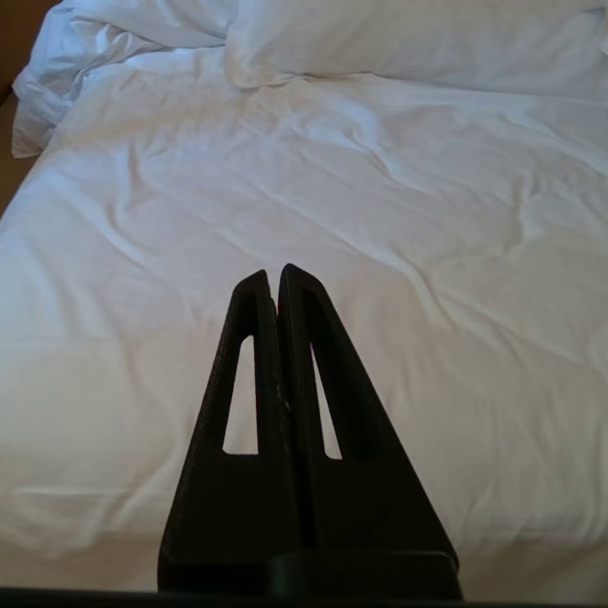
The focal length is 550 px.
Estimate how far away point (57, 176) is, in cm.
80.0
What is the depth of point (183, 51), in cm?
114.8
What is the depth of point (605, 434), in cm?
46.0
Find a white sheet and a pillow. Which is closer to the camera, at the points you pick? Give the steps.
White sheet: pixel (527, 230), depth ~ 67.2 cm
Pillow: pixel (485, 45), depth ~ 94.1 cm
Comparison: 67.2 < 94.1
Closer: white sheet
